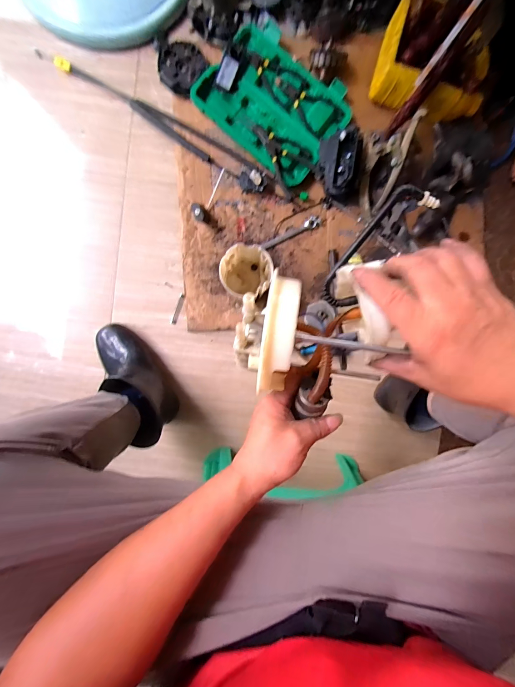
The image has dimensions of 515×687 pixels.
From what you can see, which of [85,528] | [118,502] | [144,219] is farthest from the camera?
[144,219]

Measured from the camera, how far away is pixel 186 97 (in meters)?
0.68

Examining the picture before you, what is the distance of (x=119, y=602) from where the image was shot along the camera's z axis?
232mm

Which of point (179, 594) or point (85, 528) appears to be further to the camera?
point (85, 528)

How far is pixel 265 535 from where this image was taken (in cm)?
32.7

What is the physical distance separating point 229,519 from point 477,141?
0.86 metres

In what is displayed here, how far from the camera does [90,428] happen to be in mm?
382

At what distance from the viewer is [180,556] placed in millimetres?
252

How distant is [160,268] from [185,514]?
0.55m

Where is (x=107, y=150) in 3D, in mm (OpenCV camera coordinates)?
(-355, -458, 718)

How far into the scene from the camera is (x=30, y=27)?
0.67 meters

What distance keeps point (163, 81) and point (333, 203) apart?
0.45m

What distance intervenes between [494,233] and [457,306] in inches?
28.12

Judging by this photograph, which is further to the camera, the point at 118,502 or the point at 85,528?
the point at 118,502

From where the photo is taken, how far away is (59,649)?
21.8 centimetres

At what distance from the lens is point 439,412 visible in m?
0.54

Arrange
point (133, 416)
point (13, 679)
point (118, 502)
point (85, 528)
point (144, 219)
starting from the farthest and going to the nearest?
point (144, 219) → point (133, 416) → point (118, 502) → point (85, 528) → point (13, 679)

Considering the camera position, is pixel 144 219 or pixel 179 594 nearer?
pixel 179 594

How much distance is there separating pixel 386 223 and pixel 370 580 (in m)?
0.65

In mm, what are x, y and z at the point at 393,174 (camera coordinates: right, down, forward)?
(280, -347, 622)

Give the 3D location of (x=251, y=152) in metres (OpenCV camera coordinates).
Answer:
(-0.013, -0.420, 0.668)

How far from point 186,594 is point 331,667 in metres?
0.12

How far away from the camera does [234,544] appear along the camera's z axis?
317 millimetres
